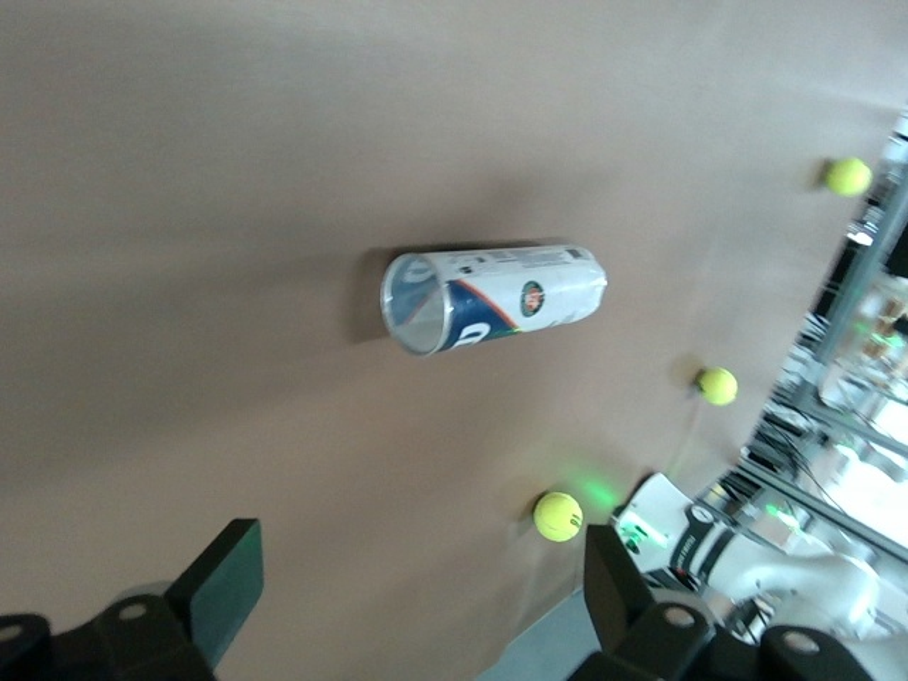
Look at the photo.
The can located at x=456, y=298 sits 0.24 metres from the gripper's fingertips.
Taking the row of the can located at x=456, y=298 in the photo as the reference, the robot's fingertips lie below it.
